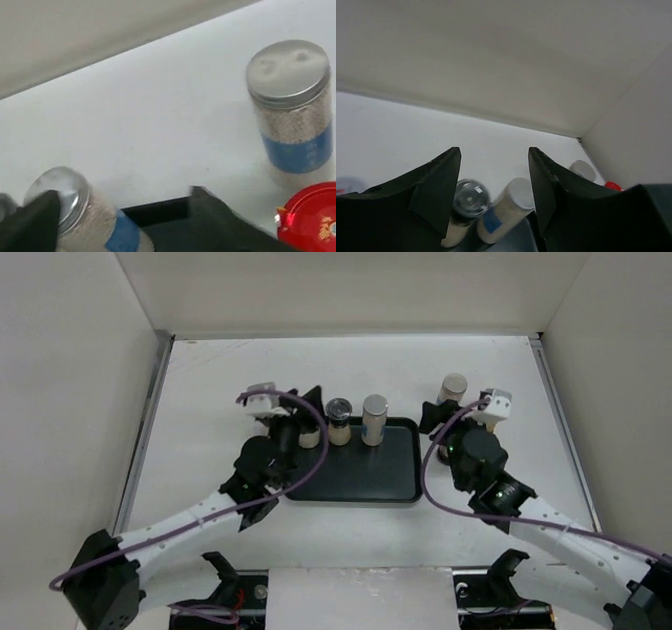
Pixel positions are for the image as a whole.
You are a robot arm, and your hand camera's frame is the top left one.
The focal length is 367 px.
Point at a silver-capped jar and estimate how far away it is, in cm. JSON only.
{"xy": [291, 109], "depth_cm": 26.4}
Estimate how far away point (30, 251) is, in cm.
10.6
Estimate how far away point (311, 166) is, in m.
0.321
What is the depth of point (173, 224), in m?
0.403
